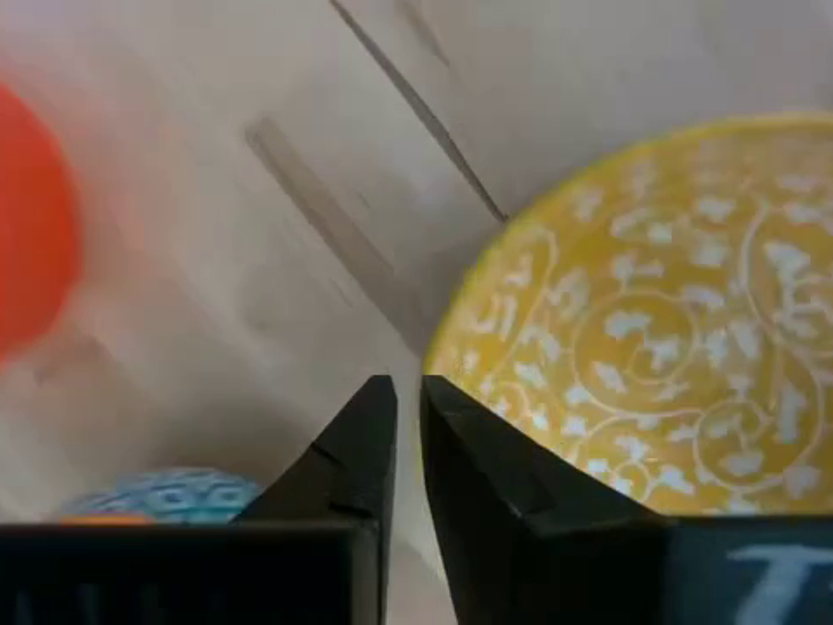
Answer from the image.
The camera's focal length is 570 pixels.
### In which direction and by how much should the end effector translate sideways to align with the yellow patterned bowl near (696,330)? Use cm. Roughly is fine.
8 cm to the right

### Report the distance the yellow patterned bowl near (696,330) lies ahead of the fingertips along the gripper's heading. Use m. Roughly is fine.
Roughly 0.04 m

